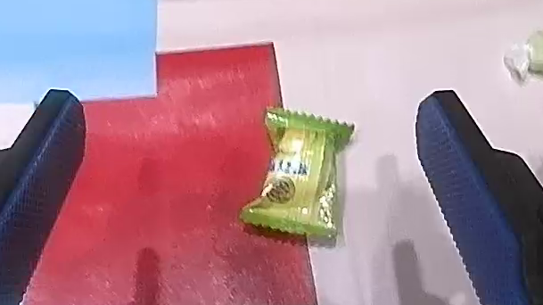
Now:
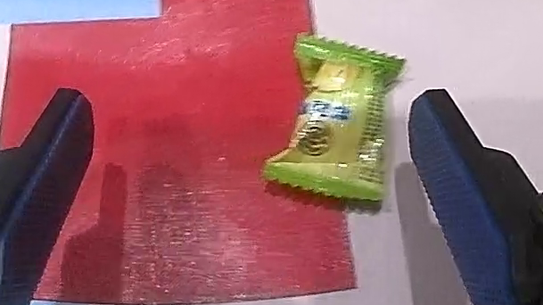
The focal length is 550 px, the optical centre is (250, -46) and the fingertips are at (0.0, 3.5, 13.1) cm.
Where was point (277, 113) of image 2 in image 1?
[251, 170]
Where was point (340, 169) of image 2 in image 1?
[302, 213]
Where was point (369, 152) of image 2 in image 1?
[324, 199]
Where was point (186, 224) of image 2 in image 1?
[182, 257]
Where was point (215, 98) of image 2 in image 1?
[201, 159]
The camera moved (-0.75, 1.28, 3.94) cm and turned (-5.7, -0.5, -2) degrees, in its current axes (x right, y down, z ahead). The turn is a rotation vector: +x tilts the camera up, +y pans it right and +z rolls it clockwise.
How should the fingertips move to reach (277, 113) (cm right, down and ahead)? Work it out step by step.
In image 1: (251, 170)
Lens distortion: noticeable, but triangulation still works here
Without the rotation = (251, 170) rotated by (5.7, 0.5, 2) degrees = (249, 109)
Disparity in x = 249 - 277 = -28 px
Pixels from centre = 249 - 250 = -1 px
Depth = (focal length · move right - pixels from centre · move ahead) / disparity = (550 · (-0.75) - (-1) · 3.94) / (-28) = (-412.5 - (-3.94)) / (-28) = -408.56 / (-28) = 14.6 cm
Right of the camera ≈ 0.7 cm
Down from the camera ≈ 4.4 cm
From the fingertips = (right, down, depth) - fingertips = (0.7, 4.4, 14.6) - (0.0, 3.5, 13.1) = (0.7, 0.9, 1.5) cm
Would closing now pinch that exact spot? maybe
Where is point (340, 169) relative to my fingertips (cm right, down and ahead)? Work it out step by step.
In image 1: (302, 213)
Lens distortion: noticeable, but triangulation still works here
Without the rotation = (302, 213) rotated by (5.7, 0.5, 2) degrees = (297, 151)
Disparity in x = 297 - 340 = -43 px
Pixels from centre = 297 - 250 = 47 px
Depth = (focal length · move right - pixels from centre · move ahead) / disparity = (550 · (-0.75) - 47 · 3.94) / (-43) = (-412.5 - 185.18) / (-43) = -597.68 / (-43) = 13.9 cm
Right of the camera ≈ 2.4 cm
Down from the camera ≈ 5.8 cm
From the fingertips = (right, down, depth) - fingertips = (2.4, 5.8, 13.9) - (0.0, 3.5, 13.1) = (2.4, 2.3, 0.8) cm
Would closing now pinch that exact spot? no
